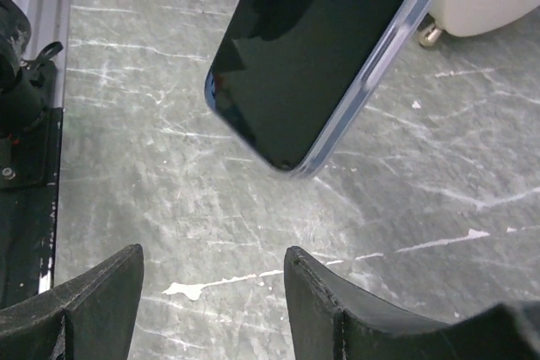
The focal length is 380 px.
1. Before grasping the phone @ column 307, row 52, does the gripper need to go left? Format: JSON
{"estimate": false}
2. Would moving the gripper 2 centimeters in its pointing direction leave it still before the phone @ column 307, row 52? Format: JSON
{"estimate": true}
